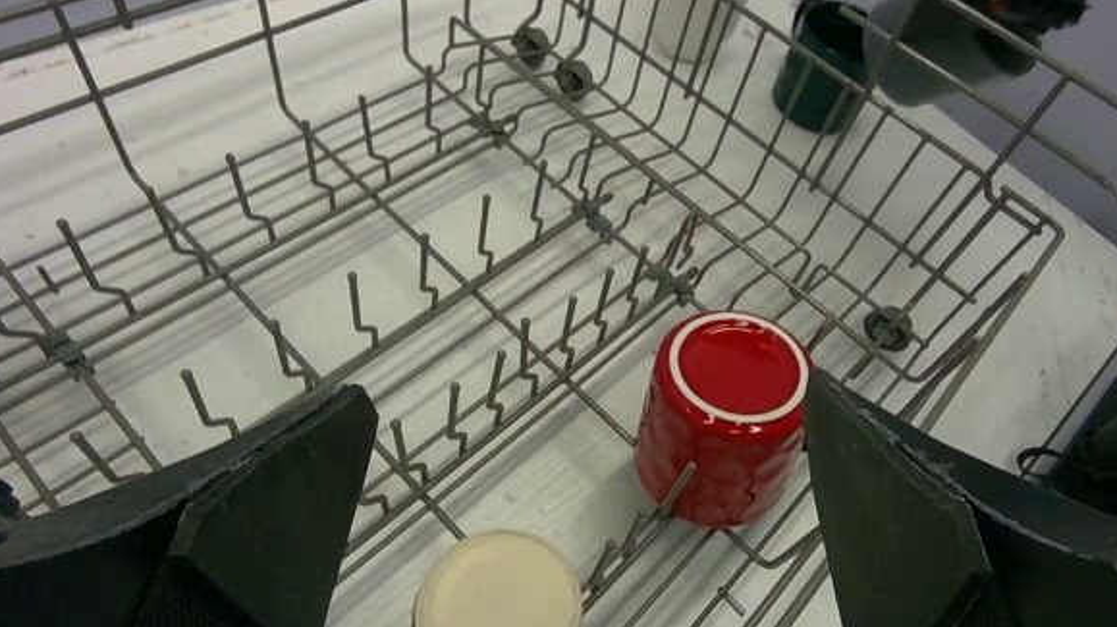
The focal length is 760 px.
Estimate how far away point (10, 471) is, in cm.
39.0
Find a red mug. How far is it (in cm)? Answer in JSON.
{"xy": [722, 406], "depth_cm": 36.0}
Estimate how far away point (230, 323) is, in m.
0.464
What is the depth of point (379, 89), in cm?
60.0
